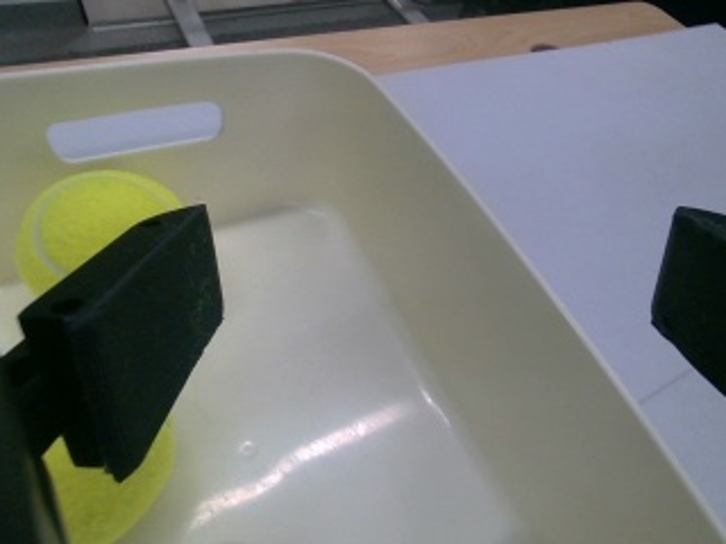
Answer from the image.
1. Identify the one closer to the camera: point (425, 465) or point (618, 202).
point (425, 465)
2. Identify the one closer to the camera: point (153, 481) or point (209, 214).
point (153, 481)
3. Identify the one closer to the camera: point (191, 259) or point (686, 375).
point (191, 259)
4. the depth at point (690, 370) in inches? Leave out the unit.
10.2
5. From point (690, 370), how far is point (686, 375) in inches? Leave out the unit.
0.2
